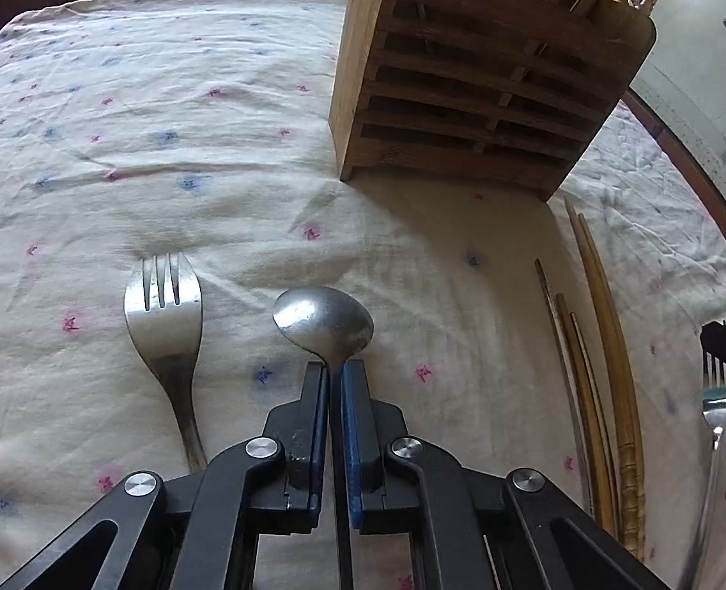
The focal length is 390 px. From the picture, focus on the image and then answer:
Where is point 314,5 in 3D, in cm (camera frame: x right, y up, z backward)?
(-4.4, 29.6, -32.3)

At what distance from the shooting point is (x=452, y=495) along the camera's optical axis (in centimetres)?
6.4

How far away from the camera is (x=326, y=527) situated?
0.109 meters

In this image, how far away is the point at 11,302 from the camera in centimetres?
11.2

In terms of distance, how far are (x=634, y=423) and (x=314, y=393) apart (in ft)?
0.539

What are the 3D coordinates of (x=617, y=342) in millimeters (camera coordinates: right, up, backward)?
(136, -27, -178)

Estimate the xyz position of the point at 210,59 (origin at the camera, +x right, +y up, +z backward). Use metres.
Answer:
(-0.105, 0.166, -0.227)

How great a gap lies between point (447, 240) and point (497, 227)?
0.120ft

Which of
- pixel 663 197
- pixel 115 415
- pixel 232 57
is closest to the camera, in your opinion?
pixel 115 415

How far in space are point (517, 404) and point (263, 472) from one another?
115 mm

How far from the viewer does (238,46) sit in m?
0.245

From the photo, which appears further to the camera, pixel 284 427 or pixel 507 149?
pixel 507 149

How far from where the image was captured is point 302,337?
13.4cm

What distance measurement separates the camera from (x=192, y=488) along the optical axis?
0.213 ft

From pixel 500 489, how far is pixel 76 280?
15.8cm

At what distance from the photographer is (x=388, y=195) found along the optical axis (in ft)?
0.631

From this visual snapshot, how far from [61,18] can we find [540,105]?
1.461 ft

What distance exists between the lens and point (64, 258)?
0.129 m

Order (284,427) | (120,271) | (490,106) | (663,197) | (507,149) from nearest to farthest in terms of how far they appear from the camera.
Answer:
1. (284,427)
2. (120,271)
3. (490,106)
4. (507,149)
5. (663,197)

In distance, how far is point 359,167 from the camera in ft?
0.651

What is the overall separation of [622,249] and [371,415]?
0.233 metres

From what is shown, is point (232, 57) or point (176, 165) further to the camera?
point (232, 57)

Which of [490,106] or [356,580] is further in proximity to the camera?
[490,106]
